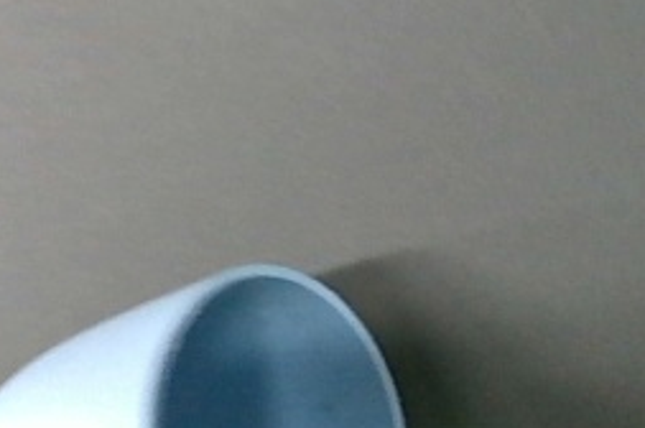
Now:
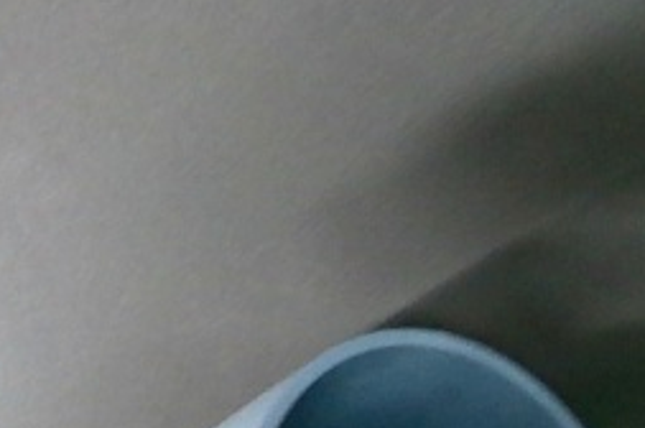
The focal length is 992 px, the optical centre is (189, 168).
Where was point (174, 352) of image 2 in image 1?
[118, 264]
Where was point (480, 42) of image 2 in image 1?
[442, 102]
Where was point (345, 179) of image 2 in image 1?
[312, 167]
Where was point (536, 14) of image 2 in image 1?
[484, 97]
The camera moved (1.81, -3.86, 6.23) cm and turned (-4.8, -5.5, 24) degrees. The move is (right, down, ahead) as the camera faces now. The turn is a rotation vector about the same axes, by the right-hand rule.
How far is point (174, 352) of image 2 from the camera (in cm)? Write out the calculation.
Same point in image 1: (118, 264)
Lens distortion: small
Corrected for the turn = (118, 264) rotated by (4.8, 5.5, -24) degrees = (239, 184)
Disparity in y = 184 - 352 = -168 px
Pixels from centre = 184 - 168 = 16 px
Depth = (focal length * move down - pixels from centre * move ahead) / disparity = (992 * (-3.86) - 16 * 6.23) / (-168) = (-3829.12 - 99.68) / (-168) = -3928.8 / (-168) = 23.4 cm
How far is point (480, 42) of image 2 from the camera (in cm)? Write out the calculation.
Same point in image 1: (442, 102)
Lens distortion: small
Corrected for the turn = (442, 102) rotated by (4.8, 5.5, -24) degrees = (479, -105)
Disparity in y = -105 - 42 = -147 px
Pixels from centre = -105 - 168 = -273 px
Depth = (focal length * move down - pixels from centre * move ahead) / disparity = (992 * (-3.86) - (-273) * 6.23) / (-147) = (-3829.12 - (-1700.79)) / (-147) = -2128.33 / (-147) = 14.5 cm
